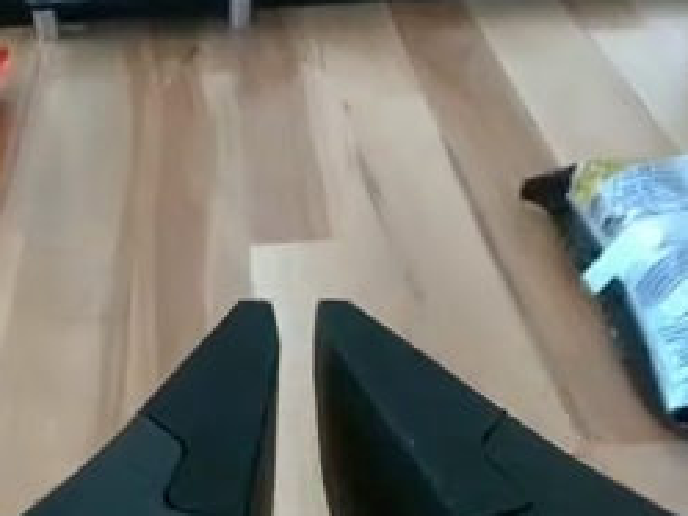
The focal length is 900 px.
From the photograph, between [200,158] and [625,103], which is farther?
[625,103]

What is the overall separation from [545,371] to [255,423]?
0.237 metres

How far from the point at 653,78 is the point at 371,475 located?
398 mm

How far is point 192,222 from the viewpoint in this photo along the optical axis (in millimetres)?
352

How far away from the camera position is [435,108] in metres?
0.417

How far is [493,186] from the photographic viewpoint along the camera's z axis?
0.374 m

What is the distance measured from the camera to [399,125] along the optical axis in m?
0.407

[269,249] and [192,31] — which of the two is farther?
[192,31]

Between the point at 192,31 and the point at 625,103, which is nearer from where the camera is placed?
the point at 625,103

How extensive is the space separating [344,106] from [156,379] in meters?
0.180

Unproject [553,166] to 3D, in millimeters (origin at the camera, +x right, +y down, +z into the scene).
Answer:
(85, -39, 385)

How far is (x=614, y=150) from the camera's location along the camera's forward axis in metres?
0.394

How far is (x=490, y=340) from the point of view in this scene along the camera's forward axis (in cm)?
30.8

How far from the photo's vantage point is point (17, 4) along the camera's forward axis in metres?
0.469

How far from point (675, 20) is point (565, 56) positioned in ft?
0.248

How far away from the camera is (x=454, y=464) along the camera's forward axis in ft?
0.229

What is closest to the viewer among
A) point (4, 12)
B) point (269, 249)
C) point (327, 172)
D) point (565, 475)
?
point (565, 475)

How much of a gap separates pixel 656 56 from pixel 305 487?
0.302 metres

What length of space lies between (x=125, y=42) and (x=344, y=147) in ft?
0.491

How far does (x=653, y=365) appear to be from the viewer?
287 millimetres

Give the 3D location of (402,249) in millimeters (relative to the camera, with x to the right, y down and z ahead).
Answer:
(20, -4, 342)

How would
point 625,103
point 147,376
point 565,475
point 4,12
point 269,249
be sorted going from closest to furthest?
point 565,475 → point 147,376 → point 269,249 → point 625,103 → point 4,12

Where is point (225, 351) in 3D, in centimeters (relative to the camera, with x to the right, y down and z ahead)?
(-1.2, 0.9, 8.8)
